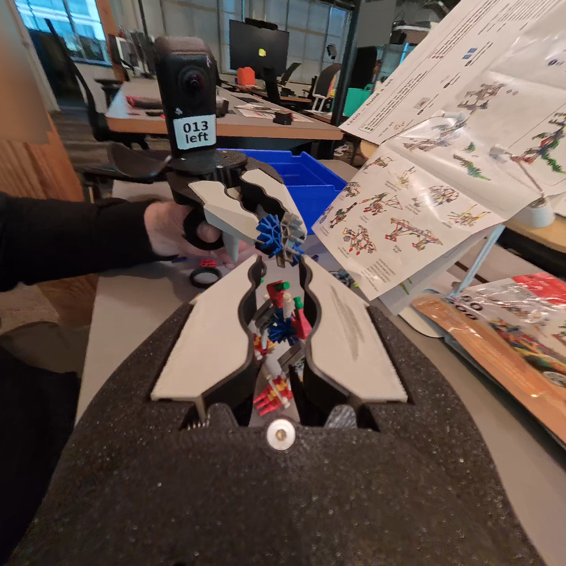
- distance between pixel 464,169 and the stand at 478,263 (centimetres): 13.1
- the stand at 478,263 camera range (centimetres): 31.4
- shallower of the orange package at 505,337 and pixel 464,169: pixel 464,169
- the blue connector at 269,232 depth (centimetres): 15.4
